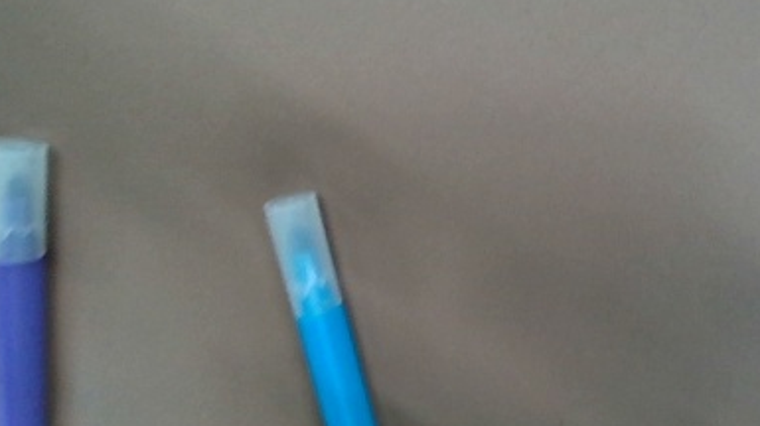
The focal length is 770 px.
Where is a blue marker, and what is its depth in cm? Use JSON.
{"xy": [297, 225], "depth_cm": 22.8}
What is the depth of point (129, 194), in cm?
23.4
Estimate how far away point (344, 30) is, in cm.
21.5
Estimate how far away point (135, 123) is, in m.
0.227
